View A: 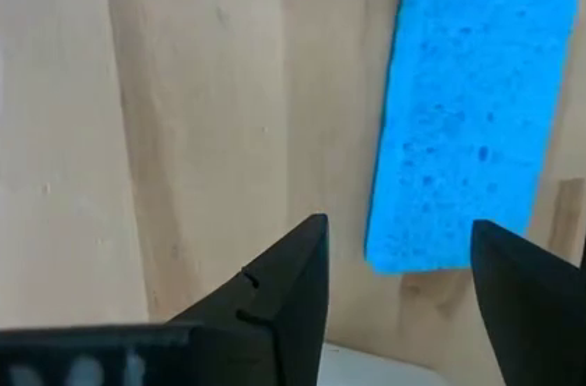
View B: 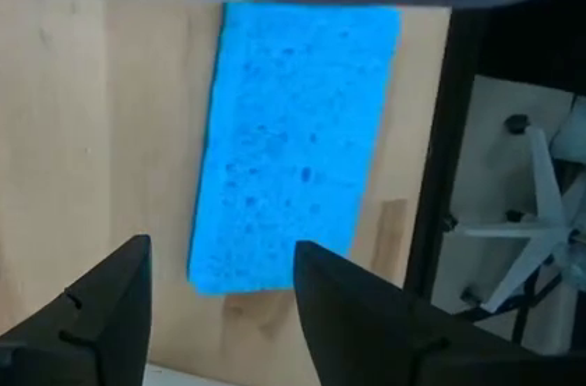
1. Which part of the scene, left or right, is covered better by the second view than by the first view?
Right.
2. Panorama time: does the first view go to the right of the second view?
No.
